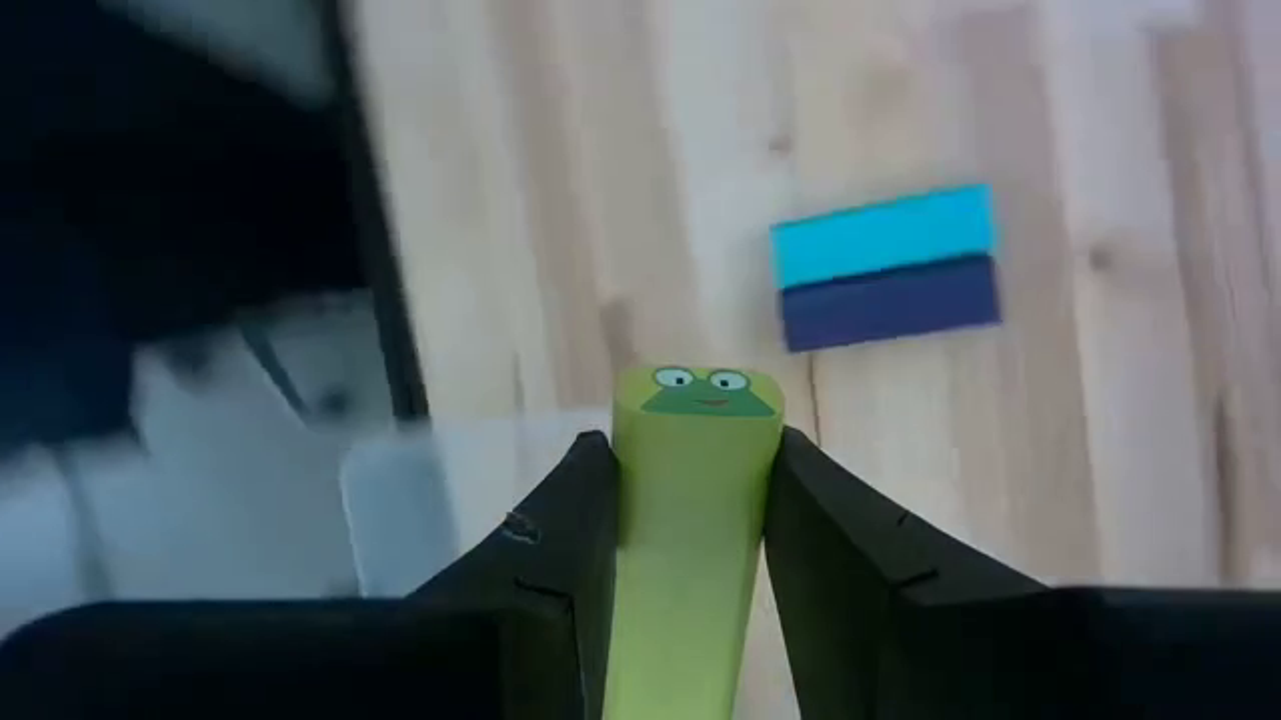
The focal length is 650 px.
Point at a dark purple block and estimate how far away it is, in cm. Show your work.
Pixel: (927, 299)
Edges: (783, 320), (994, 288)
Apparent span = √((994 − 783)² + (320 − 288)²) = 213 px
Actual span ≈ 7.3 cm
Distance = focal length × actual span / apparent span = 650 × 7.3 / 213 = 22.3 cm
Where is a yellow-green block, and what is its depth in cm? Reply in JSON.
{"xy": [695, 413], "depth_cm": 9.2}
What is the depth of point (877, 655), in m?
0.065
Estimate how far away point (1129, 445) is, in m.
0.230
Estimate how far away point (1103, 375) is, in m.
0.230
